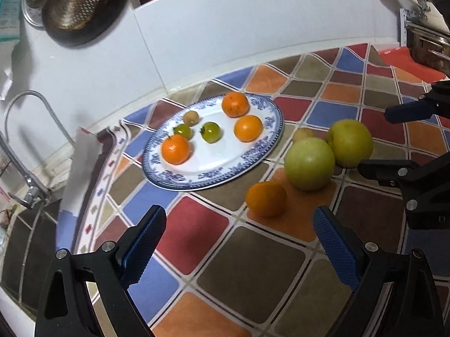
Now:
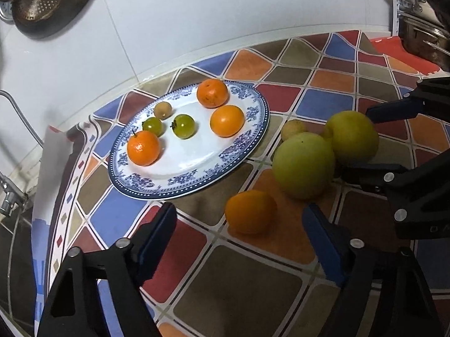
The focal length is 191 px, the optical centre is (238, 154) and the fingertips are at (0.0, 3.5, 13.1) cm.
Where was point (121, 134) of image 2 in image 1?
[153, 137]
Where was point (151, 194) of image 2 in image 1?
[183, 186]
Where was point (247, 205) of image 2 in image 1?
[263, 193]
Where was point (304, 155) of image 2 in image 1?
[309, 156]
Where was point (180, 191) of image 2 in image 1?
[208, 183]
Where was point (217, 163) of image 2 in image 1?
[240, 162]
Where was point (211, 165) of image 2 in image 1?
[234, 163]
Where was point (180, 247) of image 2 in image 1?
[205, 228]
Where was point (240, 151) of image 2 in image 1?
[259, 152]
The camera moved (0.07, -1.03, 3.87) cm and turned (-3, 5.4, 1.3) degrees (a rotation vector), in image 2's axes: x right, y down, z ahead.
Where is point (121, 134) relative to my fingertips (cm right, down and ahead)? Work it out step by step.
In image 1: (153, 137)
Lens distortion: too large to triangulate
Estimated depth ≈ 25.0 cm
Right of the camera ≈ -17.8 cm
Down from the camera ≈ -3.1 cm
Offset = (right, down, depth) − fingertips = (-17.8, -3.1, 25.0) − (0.0, 3.5, 13.1) = (-17.8, -6.6, 11.9) cm
Would closing now pinch that exact spot? no
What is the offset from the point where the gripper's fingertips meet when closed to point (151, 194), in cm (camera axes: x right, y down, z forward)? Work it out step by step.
In image 1: (183, 186)
Lens distortion: too large to triangulate
Estimated depth ≈ 15.9 cm
Right of the camera ≈ -8.0 cm
Down from the camera ≈ 3.7 cm
Offset = (right, down, depth) − fingertips = (-8.0, 3.7, 15.9) − (0.0, 3.5, 13.1) = (-8.0, 0.2, 2.8) cm
Would closing now pinch that exact spot? no
